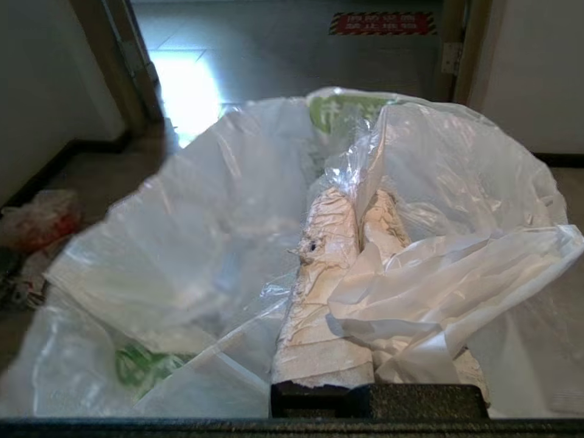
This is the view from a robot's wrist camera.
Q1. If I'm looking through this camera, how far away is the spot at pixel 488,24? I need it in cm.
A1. About 99.8 cm

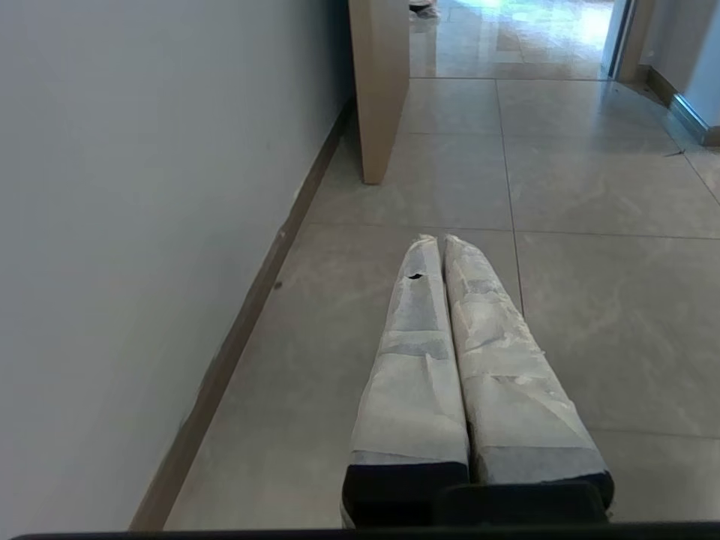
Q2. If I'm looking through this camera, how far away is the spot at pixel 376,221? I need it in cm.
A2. About 140.6 cm

